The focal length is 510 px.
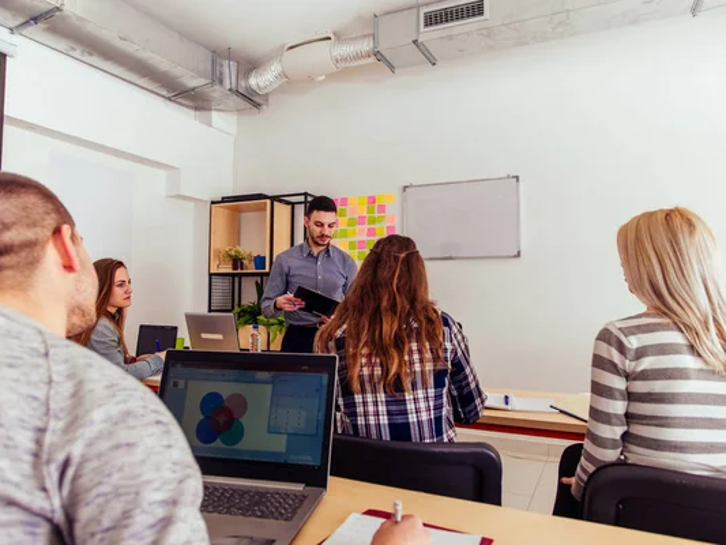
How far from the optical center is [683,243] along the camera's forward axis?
135 cm

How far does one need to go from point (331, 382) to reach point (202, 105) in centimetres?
429

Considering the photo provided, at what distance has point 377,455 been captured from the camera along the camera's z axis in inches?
46.6

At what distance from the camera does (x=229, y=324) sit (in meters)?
2.70

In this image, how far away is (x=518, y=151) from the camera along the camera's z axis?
12.5ft

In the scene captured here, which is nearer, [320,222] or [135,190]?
[320,222]

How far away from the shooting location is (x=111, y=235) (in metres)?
4.12

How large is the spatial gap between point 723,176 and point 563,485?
269 centimetres

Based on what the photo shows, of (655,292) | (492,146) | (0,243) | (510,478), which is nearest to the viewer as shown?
(0,243)

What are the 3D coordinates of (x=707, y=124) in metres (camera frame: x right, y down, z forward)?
(2.23, -0.96, 3.30)

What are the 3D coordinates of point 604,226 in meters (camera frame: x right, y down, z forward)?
(1.67, -0.32, 3.52)

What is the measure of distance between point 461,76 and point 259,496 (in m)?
3.73

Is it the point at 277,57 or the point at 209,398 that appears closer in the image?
the point at 209,398

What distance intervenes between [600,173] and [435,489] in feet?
9.88

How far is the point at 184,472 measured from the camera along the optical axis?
0.51 metres

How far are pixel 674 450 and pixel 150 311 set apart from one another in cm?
417

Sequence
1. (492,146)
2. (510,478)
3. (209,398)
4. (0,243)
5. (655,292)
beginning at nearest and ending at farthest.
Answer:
1. (0,243)
2. (209,398)
3. (655,292)
4. (510,478)
5. (492,146)

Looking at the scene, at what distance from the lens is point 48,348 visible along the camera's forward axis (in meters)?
0.52

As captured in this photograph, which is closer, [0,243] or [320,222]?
[0,243]

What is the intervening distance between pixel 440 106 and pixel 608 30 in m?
1.26

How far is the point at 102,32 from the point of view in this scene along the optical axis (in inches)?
132

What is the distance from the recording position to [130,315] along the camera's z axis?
4.29 meters

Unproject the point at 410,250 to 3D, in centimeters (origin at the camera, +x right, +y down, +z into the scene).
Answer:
(15, -7, 163)
